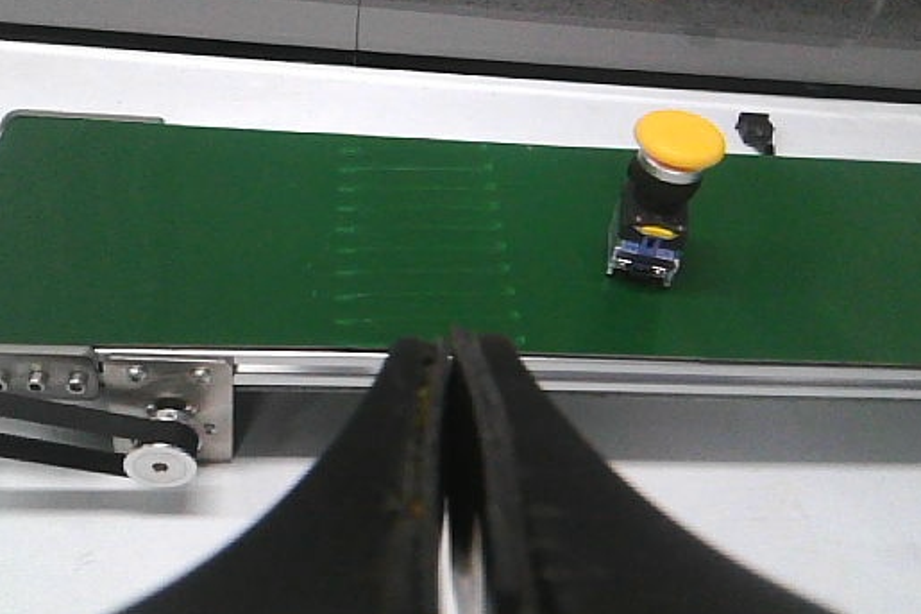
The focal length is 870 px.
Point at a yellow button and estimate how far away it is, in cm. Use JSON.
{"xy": [684, 142], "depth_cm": 36.7}
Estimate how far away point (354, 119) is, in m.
0.597
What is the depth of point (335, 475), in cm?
7.9
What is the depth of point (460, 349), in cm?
11.0
